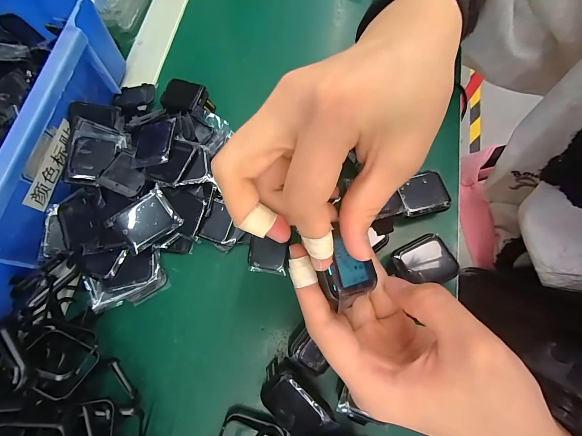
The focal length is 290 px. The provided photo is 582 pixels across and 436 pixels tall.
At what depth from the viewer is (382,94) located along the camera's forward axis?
0.111 m

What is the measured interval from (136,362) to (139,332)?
0.070 feet

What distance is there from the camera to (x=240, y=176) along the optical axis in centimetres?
12.4

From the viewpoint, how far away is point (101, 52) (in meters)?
0.245

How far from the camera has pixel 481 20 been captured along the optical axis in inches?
10.17

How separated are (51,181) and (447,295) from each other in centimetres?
28.3

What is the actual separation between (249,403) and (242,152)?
0.604 feet

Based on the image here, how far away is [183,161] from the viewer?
0.732 ft

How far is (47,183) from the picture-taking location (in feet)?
0.708

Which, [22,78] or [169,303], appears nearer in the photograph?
[169,303]

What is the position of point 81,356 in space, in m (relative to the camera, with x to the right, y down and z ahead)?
(-0.153, 0.101, 0.200)

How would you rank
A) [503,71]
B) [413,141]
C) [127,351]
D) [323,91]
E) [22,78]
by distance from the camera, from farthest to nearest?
[503,71], [22,78], [127,351], [413,141], [323,91]

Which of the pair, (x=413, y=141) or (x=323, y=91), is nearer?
(x=323, y=91)

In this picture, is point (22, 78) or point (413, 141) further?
point (22, 78)

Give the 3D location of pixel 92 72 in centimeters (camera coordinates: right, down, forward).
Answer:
(-17.3, -12.7, 24.3)

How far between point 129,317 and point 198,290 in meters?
0.057

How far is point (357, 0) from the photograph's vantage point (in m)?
0.333

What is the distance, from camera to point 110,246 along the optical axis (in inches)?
8.43

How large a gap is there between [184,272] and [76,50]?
0.610 feet

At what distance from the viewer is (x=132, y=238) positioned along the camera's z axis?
213 mm

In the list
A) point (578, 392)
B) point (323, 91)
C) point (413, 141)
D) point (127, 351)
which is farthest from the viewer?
point (127, 351)

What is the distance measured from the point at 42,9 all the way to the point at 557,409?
1.630 feet

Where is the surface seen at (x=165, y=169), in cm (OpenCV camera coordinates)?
(-9.8, -3.7, 21.9)
